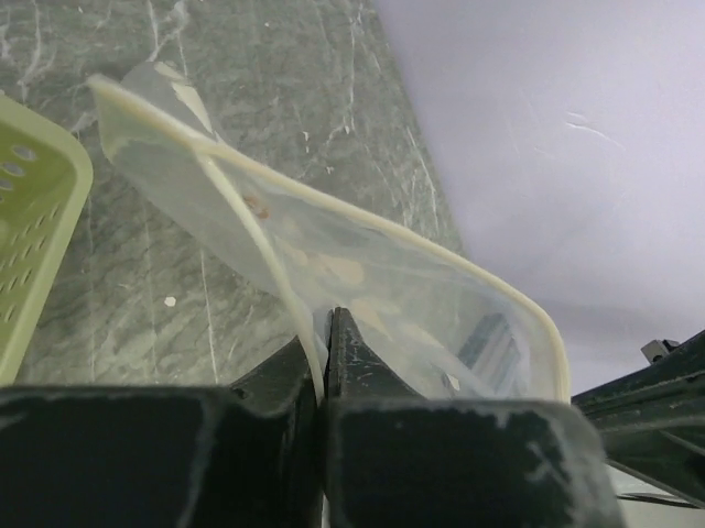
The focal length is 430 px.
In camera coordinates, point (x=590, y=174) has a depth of 59.0 centimetres.
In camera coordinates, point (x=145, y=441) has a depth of 3.2 centimetres.
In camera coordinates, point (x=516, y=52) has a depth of 58.9 centimetres.
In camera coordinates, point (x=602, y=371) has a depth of 67.5 centimetres.
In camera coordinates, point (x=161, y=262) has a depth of 28.1 centimetres.
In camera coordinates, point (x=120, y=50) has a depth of 29.3 centimetres.
